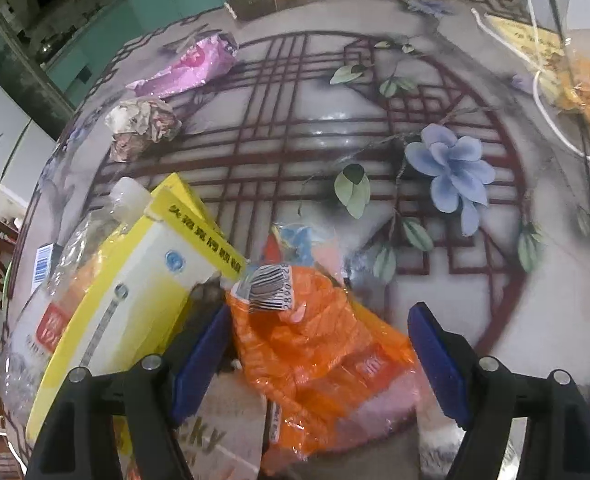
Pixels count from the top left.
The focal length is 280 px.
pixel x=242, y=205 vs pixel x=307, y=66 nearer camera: pixel x=242, y=205
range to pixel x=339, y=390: 12 cm
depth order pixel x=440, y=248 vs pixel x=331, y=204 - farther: pixel x=331, y=204
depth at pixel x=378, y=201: 18 cm
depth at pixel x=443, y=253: 16 cm
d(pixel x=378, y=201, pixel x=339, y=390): 12 cm
